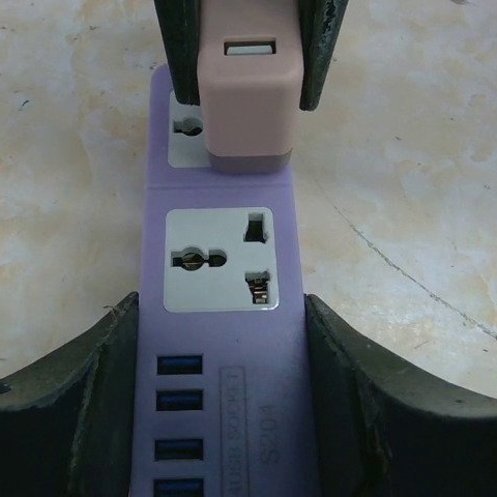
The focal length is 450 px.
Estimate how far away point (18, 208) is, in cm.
18.1
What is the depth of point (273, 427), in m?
0.12
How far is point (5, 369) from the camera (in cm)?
15.6
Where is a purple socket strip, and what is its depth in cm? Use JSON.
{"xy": [225, 429], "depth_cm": 11.7}
